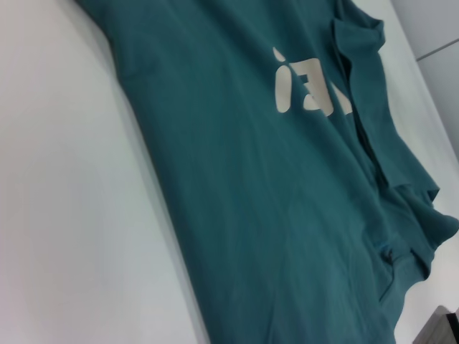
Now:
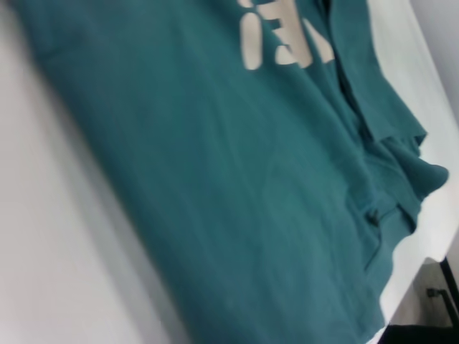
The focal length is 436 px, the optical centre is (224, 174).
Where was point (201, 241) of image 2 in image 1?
[239, 242]
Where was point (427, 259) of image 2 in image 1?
[439, 307]
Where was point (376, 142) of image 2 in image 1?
[391, 188]
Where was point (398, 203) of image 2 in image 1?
[411, 249]
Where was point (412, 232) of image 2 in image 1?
[425, 278]
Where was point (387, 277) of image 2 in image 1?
[399, 313]
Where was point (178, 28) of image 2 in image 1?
[226, 72]
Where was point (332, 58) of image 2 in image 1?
[351, 111]
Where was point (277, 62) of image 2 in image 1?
[305, 108]
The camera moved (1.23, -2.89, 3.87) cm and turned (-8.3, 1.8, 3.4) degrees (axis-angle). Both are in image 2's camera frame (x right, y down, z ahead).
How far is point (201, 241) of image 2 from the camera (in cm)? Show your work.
Match in image 1: (239, 242)
Lens distortion: small
Corrected for the turn = (239, 242) rotated by (8.3, -1.8, -3.4) degrees = (227, 178)
Shift in y = 178 - 241 = -63 px
Pixels from centre = 178 - 174 = 4 px
Depth = (focal length · move down - pixels from centre · move ahead) / shift = (436 · (-2.89) - 4 · 3.87) / (-63) = (-1260.04 - 15.48) / (-63) = -1275.52 / (-63) = 20.2 cm
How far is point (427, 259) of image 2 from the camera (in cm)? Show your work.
Match in image 1: (439, 307)
Lens distortion: small
Corrected for the turn = (439, 307) rotated by (8.3, -1.8, -3.4) degrees = (421, 227)
Shift in y = 227 - 259 = -32 px
Pixels from centre = 227 - 174 = 53 px
Depth = (focal length · move down - pixels from centre · move ahead) / shift = (436 · (-2.89) - 53 · 3.87) / (-32) = (-1260.04 - 205.11) / (-32) = -1465.15 / (-32) = 45.8 cm
